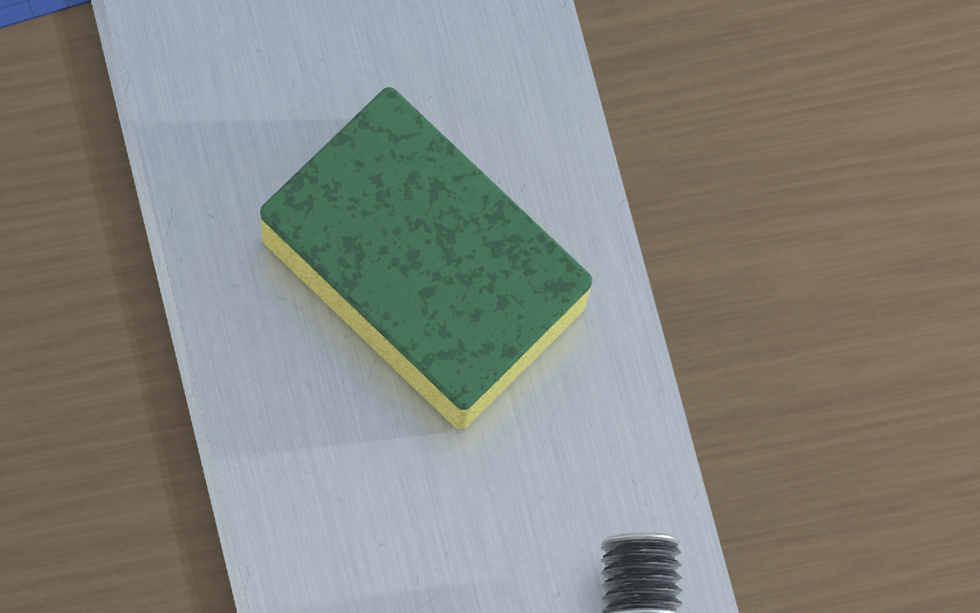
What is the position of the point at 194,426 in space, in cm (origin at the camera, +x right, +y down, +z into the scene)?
(-11.6, 4.7, 147.0)

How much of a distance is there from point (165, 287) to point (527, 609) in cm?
32.0

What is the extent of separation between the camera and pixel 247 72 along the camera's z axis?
4.118ft

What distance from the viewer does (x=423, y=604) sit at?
121.4 cm

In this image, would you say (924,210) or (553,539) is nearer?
(553,539)

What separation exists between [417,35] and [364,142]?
0.063 metres

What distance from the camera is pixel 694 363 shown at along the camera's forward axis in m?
1.493

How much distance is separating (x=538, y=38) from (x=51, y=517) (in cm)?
32.6

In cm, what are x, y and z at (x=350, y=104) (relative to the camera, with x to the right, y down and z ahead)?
(-4.7, -6.7, 125.4)

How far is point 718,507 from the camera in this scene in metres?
1.479

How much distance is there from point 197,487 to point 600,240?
287 millimetres

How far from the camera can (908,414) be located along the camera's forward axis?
149.2 cm

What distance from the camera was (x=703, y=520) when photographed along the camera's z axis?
1225 millimetres

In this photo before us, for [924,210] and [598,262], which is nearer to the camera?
[598,262]

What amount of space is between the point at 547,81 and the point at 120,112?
0.293 meters

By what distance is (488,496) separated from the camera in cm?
122.4

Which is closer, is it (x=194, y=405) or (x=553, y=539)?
(x=553, y=539)

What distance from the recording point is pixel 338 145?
47.76 inches

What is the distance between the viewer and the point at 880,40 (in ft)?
5.017

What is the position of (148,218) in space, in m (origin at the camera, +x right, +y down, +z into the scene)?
(-0.135, -0.035, 1.490)

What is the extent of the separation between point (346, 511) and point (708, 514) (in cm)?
11.8
